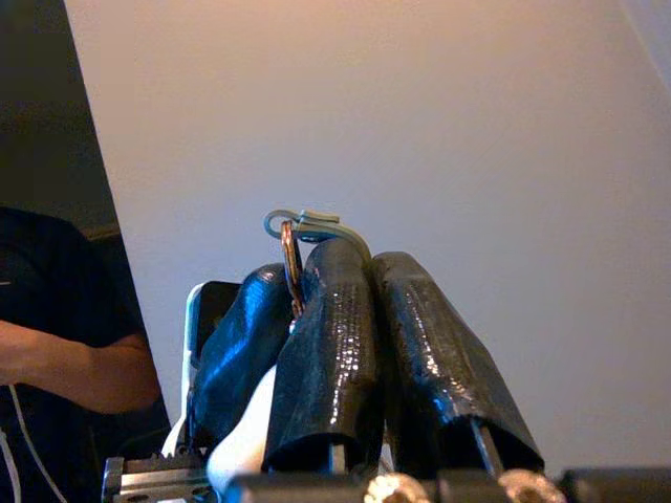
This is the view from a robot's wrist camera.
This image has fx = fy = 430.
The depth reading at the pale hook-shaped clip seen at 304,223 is 10.5 cm.
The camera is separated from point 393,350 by 6.7 cm.
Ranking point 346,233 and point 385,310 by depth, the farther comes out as point 346,233.
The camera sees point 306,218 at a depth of 10.7 cm.
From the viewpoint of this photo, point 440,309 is 6.8 cm away.
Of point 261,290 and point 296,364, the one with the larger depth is point 261,290.
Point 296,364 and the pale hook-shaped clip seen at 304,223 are 4.8 cm apart.
